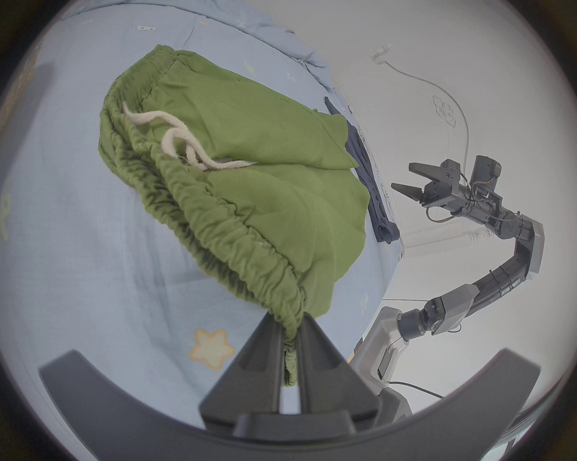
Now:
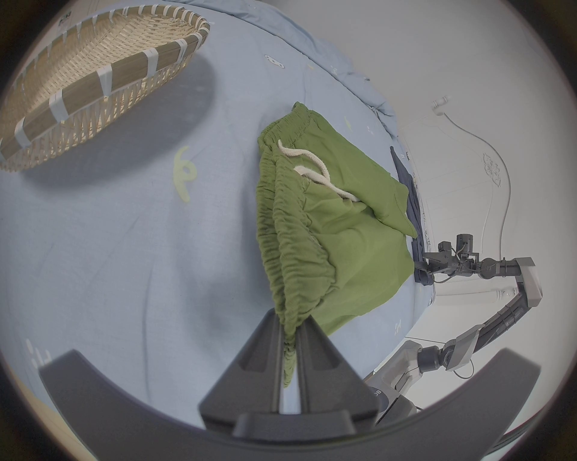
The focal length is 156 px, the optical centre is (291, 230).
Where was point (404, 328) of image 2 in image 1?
[375, 300]
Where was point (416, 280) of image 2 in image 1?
[379, 239]
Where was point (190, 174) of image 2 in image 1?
moved
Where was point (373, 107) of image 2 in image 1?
[300, 59]
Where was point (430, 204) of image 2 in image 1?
[381, 156]
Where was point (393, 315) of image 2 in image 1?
[353, 294]
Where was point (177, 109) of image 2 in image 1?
out of view
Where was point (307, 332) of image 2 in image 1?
on the gripper
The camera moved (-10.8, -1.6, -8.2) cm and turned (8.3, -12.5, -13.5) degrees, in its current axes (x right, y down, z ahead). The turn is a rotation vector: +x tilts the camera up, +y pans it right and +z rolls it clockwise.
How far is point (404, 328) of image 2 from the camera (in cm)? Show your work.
Same point in image 1: (375, 300)
Lens distortion: too large to triangulate
Depth by eye ~ 35.3 cm
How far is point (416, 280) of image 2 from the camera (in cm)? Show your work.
Same point in image 1: (379, 239)
Lens distortion: too large to triangulate
Depth by eye ~ 45.3 cm
